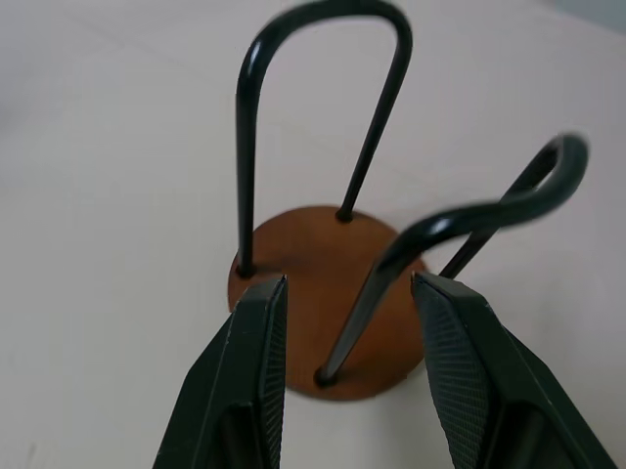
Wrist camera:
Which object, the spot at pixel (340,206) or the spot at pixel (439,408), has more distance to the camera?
the spot at pixel (340,206)
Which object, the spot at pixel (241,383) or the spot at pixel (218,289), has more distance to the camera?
the spot at pixel (218,289)
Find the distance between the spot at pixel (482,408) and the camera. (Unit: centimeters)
6.2 cm
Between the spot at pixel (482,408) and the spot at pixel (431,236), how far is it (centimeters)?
3.4 cm
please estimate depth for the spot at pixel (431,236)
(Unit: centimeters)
8.2 cm
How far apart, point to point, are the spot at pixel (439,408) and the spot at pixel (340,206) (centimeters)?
13.3 cm
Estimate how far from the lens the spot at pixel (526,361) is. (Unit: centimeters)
6.5 cm
